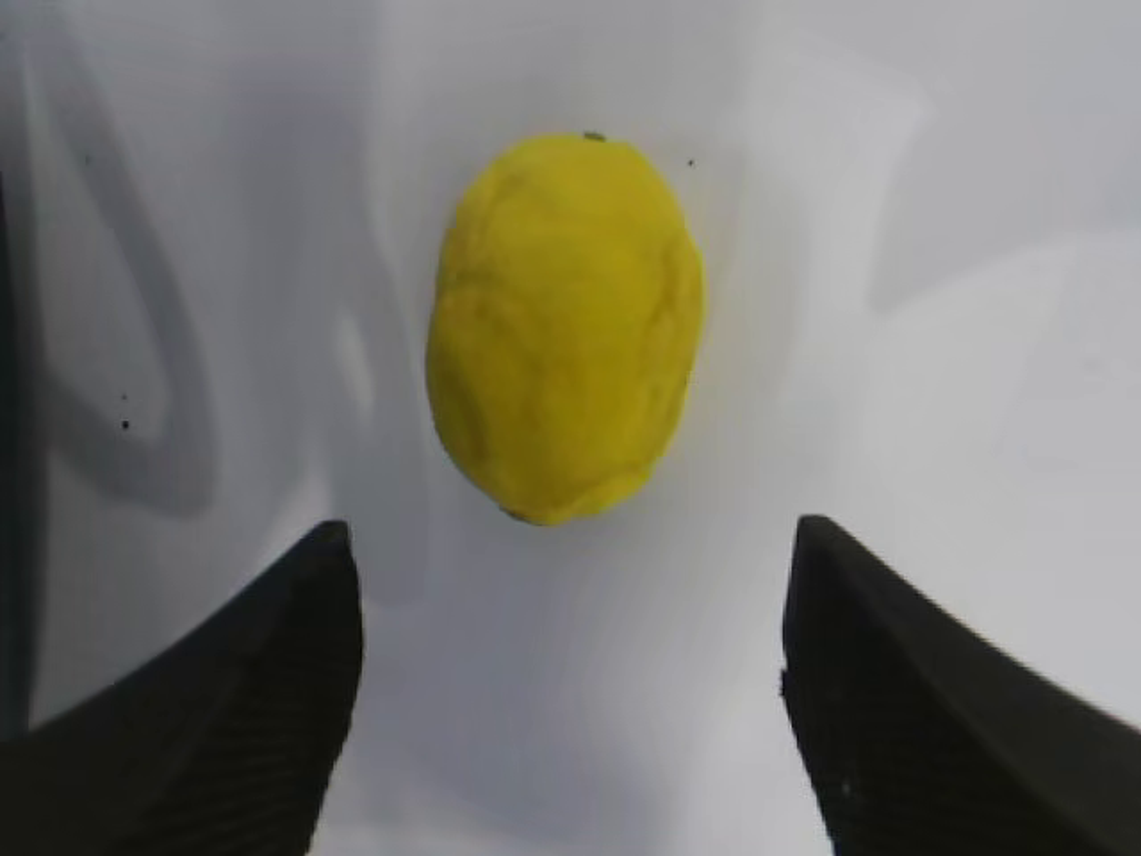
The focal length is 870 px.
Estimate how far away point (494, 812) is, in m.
0.212
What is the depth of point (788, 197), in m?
0.169
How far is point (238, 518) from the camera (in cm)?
21.5
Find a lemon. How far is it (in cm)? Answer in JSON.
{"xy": [566, 329], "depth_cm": 14.0}
